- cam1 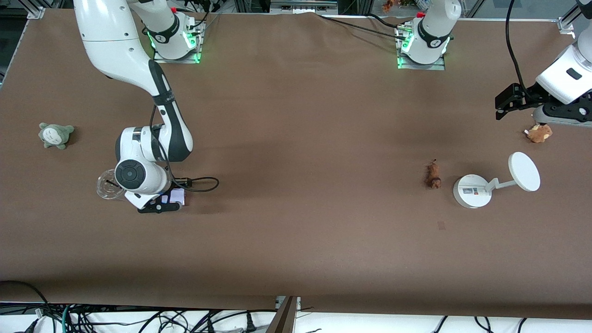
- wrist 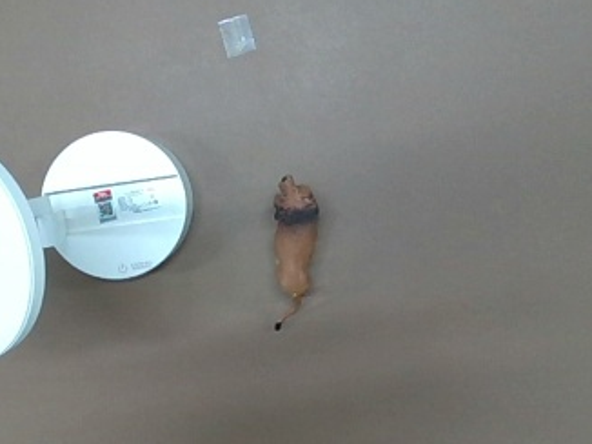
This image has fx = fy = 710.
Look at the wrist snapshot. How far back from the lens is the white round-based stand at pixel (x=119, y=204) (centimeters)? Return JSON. {"answer_cm": 54.7}
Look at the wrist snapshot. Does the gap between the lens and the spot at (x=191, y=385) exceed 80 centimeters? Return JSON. {"answer": false}
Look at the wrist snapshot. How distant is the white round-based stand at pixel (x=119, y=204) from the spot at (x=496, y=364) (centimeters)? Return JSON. {"answer_cm": 33.2}
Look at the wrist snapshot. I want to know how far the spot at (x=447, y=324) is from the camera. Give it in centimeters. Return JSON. {"answer_cm": 58.5}
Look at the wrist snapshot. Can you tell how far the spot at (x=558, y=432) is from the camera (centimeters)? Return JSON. {"answer_cm": 59.4}
